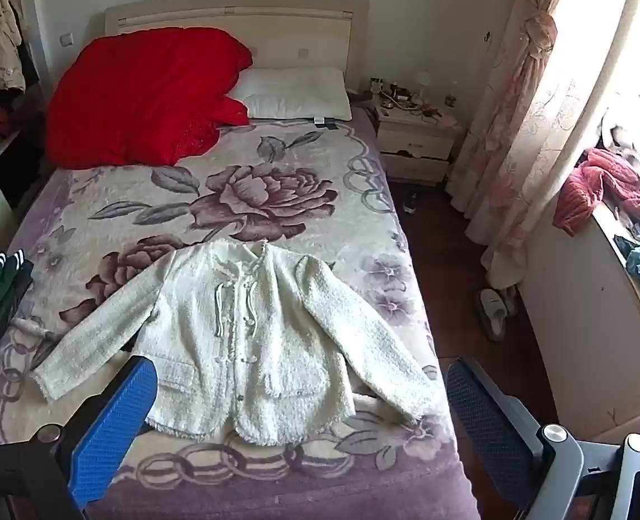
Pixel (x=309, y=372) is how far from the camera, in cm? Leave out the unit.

72.1

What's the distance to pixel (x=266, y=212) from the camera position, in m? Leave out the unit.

1.080

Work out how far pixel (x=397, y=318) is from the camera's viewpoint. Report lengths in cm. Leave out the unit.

86.6

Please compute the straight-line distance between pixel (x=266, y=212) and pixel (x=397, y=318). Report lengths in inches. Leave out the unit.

20.4

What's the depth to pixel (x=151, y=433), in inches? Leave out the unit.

23.3

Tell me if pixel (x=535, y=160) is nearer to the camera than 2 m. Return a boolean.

True

